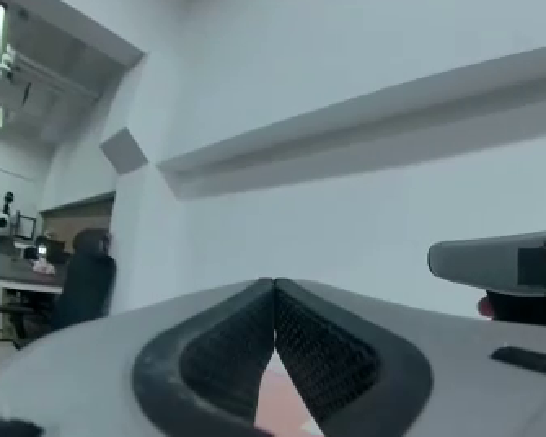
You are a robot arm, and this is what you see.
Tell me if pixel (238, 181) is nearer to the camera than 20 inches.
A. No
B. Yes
A.
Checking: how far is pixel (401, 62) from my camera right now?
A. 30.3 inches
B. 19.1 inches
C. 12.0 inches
B.
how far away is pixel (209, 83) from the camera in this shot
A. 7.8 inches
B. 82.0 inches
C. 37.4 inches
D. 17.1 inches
C.
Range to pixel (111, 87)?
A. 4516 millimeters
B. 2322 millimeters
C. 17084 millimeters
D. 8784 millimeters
B.
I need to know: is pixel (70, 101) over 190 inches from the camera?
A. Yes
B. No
B.
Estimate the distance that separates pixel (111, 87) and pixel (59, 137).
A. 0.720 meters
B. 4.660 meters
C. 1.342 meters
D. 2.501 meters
D.
